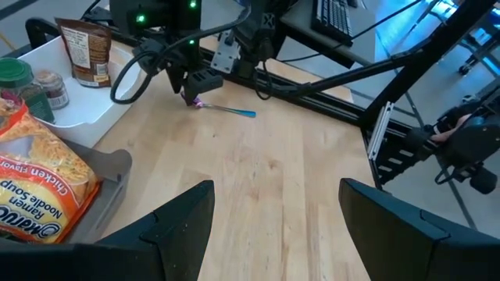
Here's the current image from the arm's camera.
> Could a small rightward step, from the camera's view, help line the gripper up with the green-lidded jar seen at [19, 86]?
no
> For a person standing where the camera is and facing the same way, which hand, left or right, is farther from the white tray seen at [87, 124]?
right
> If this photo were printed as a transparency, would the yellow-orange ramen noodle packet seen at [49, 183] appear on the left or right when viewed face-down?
right
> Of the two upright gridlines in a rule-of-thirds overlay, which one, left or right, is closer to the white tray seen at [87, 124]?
left
